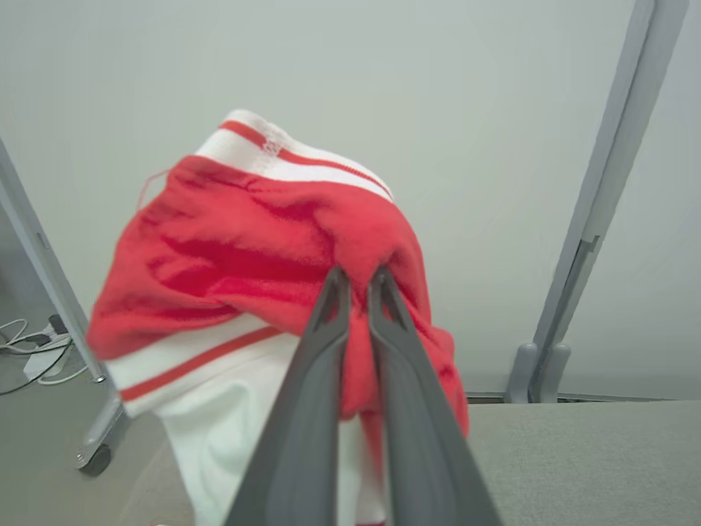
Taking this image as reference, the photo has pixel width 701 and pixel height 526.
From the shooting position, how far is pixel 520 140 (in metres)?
0.534

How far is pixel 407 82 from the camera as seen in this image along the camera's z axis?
0.504m

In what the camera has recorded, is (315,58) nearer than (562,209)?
Yes

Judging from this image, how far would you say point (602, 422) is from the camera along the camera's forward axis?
0.464m

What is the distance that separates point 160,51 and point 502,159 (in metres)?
0.535

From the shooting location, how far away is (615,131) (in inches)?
20.27

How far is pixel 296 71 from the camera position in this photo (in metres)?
0.509

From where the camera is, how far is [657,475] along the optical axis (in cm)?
39.2

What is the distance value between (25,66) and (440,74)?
62.4 cm

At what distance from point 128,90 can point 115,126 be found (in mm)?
66

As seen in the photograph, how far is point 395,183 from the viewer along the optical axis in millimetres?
585

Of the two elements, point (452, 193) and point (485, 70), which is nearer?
point (485, 70)

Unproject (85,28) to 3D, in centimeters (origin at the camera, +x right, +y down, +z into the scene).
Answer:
(-37.5, -33.3, 49.3)

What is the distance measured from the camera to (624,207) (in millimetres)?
574

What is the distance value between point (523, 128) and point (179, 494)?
674mm

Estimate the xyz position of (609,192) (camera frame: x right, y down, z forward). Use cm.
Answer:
(43.2, -11.8, 56.4)

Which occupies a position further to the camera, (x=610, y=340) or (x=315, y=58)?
(x=610, y=340)
